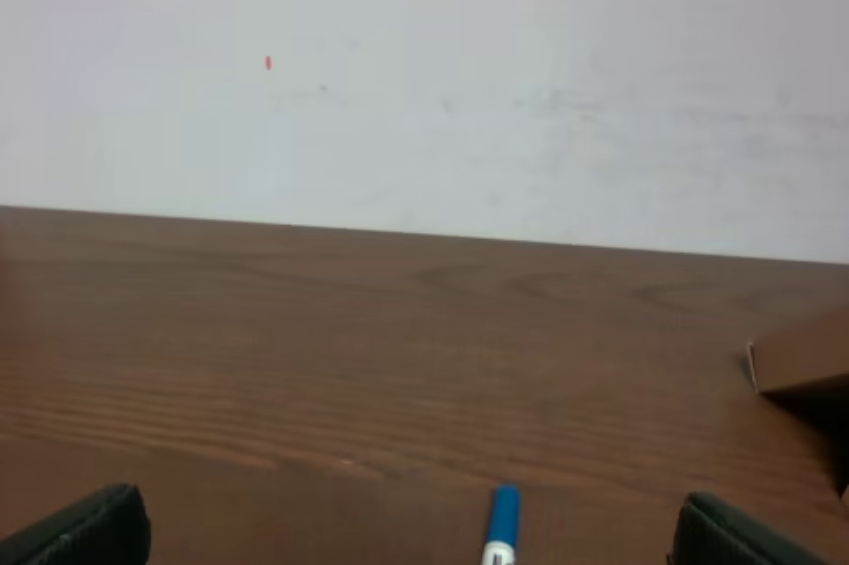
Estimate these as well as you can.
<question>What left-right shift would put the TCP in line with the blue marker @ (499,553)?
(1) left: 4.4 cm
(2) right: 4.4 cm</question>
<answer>(2) right: 4.4 cm</answer>
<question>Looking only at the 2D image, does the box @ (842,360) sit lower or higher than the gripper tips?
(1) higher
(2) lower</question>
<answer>(1) higher</answer>
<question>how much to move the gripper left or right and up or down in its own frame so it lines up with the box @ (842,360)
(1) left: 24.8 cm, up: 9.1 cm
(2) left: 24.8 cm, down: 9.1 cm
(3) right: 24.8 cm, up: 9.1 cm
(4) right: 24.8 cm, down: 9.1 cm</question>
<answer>(4) right: 24.8 cm, down: 9.1 cm</answer>
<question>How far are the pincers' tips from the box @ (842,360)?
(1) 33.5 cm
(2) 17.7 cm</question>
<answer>(1) 33.5 cm</answer>
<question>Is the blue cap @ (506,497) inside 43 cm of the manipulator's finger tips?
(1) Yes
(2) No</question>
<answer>(1) Yes</answer>
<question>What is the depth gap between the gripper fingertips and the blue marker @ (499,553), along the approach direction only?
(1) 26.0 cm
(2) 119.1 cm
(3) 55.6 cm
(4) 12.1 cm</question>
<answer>(4) 12.1 cm</answer>
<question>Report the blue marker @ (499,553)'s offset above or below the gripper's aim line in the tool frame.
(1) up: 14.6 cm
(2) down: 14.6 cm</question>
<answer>(2) down: 14.6 cm</answer>
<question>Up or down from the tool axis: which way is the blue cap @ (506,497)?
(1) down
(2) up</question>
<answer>(1) down</answer>
